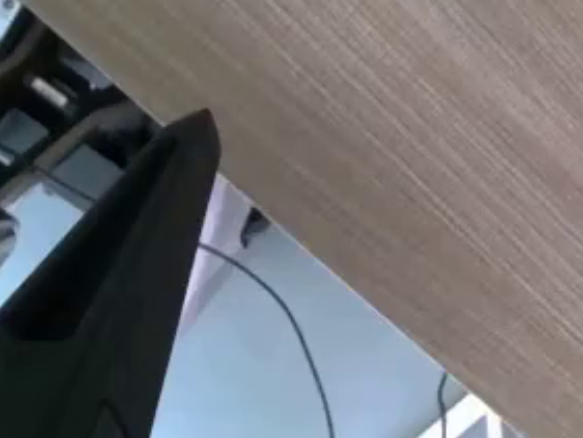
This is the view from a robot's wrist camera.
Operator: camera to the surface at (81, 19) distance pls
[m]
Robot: approximately 0.301 m
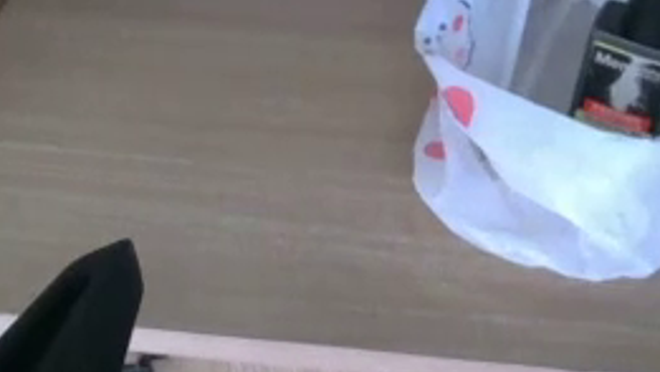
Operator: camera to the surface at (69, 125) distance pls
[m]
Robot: approximately 0.569 m
